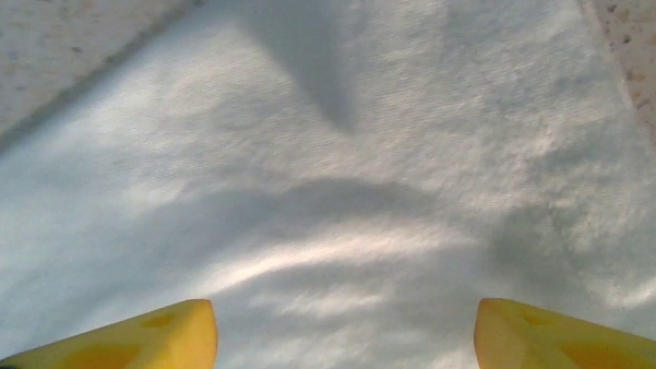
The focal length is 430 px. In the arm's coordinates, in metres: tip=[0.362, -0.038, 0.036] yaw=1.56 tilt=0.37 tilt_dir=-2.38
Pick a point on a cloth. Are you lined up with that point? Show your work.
Cloth: pixel (384, 137)
Where the gripper would land: (368, 271)
Gap right in the image ≈ 0.005 m
Gap up in the image ≈ 0.037 m
Image right, in the arm's axes = (cos(yaw), sin(yaw)) = (cos(1.56), sin(1.56)) = (0.011, 1.000)
Image up, in the arm's axes = (-sin(yaw), cos(yaw)) = (-1.000, 0.011)
Move = gap right × image right + gap up × image up = 0.005 × (0.011, 1.000) + 0.037 × (-1.000, 0.011) = (-0.037, 0.005) m
New position = tip + move = (0.362, -0.038) + (-0.037, 0.005) = (0.325, -0.033) m
Distance to move = √((-0.037)² + 0.005²) = 0.037 m
Lined up (within 0.02 m)? 0.037 ≥ 0.02, so no
